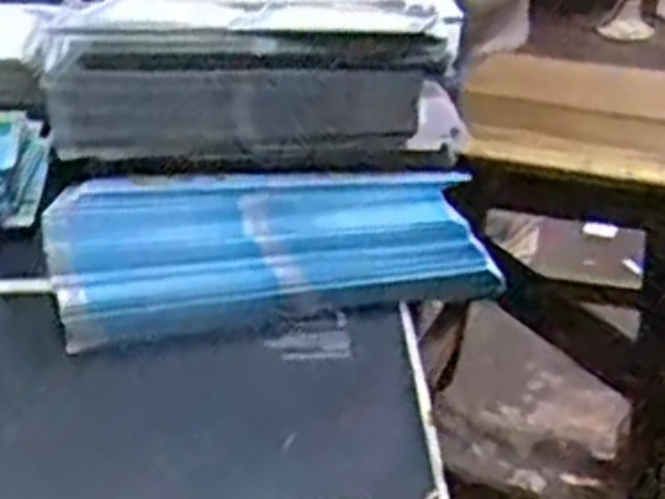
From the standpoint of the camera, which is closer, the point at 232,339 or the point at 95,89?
the point at 232,339

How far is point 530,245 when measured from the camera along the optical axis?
2.17m

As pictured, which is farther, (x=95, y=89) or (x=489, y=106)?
(x=489, y=106)

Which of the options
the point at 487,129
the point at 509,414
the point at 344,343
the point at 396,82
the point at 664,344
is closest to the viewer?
the point at 344,343

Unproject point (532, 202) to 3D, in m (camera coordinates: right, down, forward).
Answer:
(0.242, -0.059, 1.362)

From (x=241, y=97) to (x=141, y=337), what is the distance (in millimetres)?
247

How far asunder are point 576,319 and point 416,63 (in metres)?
0.74

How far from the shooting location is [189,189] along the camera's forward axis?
0.85m

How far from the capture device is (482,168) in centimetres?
133.5

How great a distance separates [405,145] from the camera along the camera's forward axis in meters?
0.94

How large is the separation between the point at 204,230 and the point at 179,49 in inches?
6.69

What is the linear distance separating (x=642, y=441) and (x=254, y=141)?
866mm

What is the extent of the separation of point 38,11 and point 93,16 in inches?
3.96

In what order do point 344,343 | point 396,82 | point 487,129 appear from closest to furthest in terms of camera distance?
point 344,343 → point 396,82 → point 487,129

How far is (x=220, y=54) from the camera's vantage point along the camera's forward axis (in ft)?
2.91

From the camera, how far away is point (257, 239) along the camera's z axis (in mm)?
813

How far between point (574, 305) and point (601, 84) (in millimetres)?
348

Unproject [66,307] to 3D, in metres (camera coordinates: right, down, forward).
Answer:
(-0.186, 0.041, 0.750)

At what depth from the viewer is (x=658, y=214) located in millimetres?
1303

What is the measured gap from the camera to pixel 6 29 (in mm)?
1016

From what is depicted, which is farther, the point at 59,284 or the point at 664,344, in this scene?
the point at 664,344

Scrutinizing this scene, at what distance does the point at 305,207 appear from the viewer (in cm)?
83.5

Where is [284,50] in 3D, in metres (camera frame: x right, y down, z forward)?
(-0.039, -0.162, 0.884)
